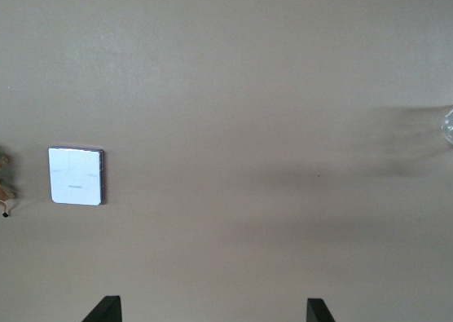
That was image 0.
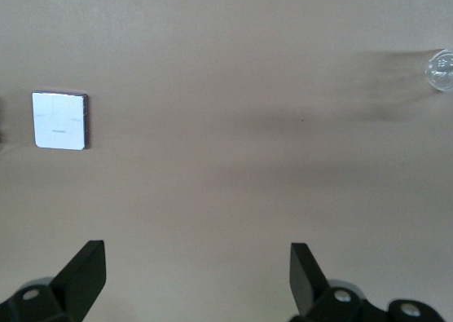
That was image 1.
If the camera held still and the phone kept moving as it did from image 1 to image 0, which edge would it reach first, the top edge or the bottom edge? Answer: the bottom edge
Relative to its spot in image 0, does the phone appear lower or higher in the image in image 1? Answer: higher
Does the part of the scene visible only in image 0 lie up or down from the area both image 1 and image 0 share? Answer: up
